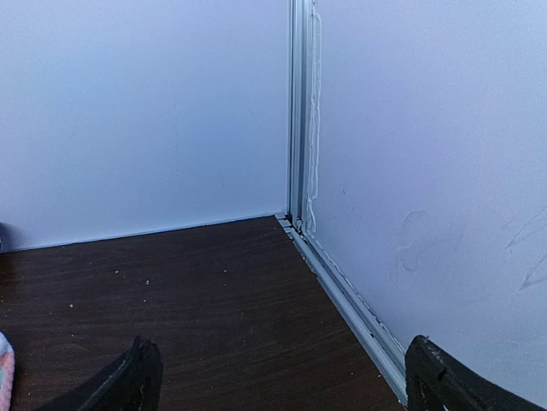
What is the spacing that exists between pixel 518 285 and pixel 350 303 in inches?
8.15

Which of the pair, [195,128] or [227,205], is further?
[227,205]

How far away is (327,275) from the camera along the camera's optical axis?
383mm

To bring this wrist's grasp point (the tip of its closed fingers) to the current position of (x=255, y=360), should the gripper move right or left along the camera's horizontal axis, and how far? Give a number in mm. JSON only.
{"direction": "left", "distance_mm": 23}

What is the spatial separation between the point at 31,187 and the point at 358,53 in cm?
55.4

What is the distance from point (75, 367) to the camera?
0.22 m

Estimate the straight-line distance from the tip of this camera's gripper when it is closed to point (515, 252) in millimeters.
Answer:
189

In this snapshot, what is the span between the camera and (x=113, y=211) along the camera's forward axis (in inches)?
17.57

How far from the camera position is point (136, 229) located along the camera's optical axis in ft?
1.55

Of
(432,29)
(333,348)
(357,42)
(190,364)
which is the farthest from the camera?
(357,42)

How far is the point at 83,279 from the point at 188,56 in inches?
14.42

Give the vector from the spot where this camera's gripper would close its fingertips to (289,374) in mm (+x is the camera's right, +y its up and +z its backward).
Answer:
(9, -107, -151)

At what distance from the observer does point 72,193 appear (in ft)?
1.34

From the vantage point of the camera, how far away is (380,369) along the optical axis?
24.4 cm

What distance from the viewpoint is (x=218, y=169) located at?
47.8cm

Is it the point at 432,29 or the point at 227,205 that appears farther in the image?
the point at 227,205

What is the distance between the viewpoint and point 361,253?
1.172 ft

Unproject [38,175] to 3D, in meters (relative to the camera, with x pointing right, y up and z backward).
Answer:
(-0.407, 0.049, -0.376)

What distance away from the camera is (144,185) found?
0.45 m

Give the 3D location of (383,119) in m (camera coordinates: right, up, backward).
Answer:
(0.116, 0.092, -0.294)

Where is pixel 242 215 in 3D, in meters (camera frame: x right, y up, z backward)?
(-0.064, -0.021, -0.525)

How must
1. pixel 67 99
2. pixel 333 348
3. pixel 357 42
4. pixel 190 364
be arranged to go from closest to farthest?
1. pixel 190 364
2. pixel 333 348
3. pixel 357 42
4. pixel 67 99

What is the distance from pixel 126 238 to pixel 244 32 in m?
0.39

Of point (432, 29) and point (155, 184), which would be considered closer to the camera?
point (432, 29)

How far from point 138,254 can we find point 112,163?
154mm

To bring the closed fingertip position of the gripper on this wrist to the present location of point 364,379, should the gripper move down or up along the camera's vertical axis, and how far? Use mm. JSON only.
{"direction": "down", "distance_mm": 113}

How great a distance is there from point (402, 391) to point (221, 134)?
0.43 m
